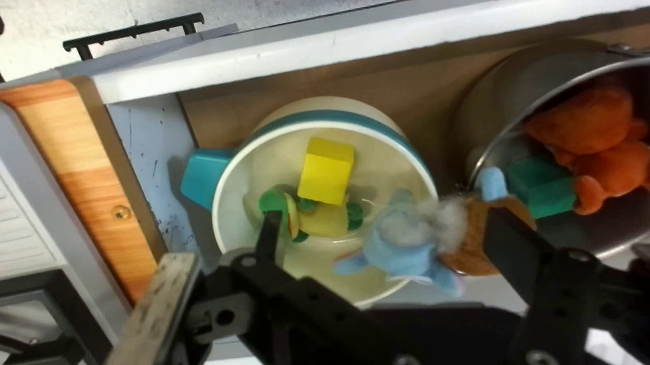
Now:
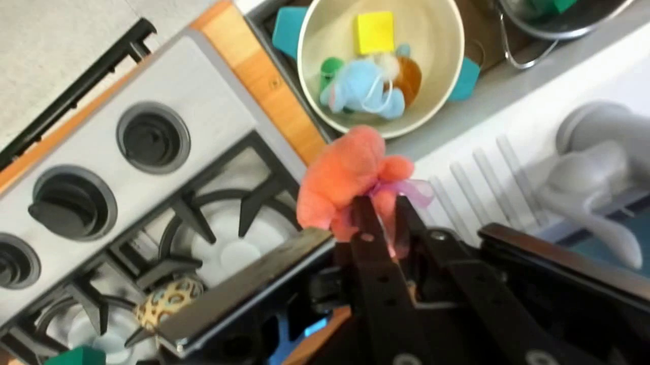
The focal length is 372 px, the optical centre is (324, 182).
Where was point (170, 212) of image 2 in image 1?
out of view
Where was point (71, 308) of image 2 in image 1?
out of view
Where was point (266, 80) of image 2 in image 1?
[108, 205]
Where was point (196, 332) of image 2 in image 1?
on the gripper
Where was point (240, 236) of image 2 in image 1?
out of view
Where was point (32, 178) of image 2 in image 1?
out of view
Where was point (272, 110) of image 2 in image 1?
[106, 242]
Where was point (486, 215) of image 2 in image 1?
out of view
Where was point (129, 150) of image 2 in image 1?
out of view
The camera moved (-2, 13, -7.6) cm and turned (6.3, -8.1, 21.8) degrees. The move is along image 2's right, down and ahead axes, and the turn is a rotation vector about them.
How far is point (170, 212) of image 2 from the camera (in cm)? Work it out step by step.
Match in image 1: out of view, so can't triangulate
Depth by eye ≈ 26.5 cm
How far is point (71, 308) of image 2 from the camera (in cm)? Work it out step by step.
Match in image 1: out of view, so can't triangulate
Depth by eye ≈ 29.2 cm
